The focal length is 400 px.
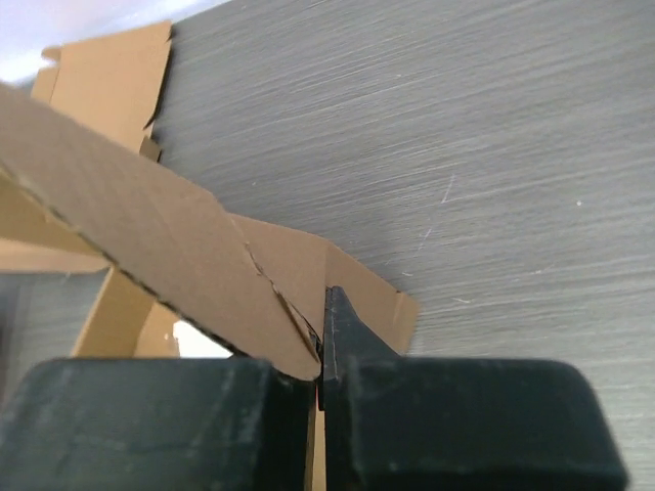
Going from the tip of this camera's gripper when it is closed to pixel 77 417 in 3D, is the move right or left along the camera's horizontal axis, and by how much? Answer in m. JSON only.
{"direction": "left", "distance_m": 0.017}

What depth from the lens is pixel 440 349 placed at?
0.305 meters

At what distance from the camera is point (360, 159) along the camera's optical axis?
1.230 feet

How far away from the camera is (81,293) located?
446mm

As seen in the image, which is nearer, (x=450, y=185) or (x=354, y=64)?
(x=450, y=185)

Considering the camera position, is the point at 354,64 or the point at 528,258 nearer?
the point at 528,258

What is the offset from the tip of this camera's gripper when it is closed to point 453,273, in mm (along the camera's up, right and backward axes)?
(-5, 102, -168)

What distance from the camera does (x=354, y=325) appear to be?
0.334ft

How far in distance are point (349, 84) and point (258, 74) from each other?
0.114 metres

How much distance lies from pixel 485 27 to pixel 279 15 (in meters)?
0.233

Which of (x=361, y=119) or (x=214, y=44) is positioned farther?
(x=214, y=44)

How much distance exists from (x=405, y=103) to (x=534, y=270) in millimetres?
189

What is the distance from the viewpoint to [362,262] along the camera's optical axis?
34.6cm

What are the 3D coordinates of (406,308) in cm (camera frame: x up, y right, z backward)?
(-4.8, 5.9, -30.6)

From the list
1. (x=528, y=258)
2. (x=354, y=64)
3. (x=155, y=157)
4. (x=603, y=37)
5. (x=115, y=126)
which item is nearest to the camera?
(x=528, y=258)

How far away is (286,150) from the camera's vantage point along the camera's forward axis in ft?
1.334

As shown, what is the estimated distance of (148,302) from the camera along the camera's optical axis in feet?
1.297

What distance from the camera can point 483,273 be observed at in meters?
0.310

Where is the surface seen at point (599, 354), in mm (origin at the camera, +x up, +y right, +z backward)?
(-74, 184, -270)

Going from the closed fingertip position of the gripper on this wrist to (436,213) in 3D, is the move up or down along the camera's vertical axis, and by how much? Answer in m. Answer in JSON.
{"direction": "up", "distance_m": 0.045}

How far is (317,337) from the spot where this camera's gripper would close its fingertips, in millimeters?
53

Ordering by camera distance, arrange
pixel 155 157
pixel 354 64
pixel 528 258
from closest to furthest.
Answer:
pixel 528 258 < pixel 354 64 < pixel 155 157

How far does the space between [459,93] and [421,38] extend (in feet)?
0.254

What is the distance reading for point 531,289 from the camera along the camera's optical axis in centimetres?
29.5

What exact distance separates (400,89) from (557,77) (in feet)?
0.436

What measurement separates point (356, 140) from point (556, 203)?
18.0 cm

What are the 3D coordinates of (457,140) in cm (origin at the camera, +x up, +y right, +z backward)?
(9.1, 11.2, -34.8)
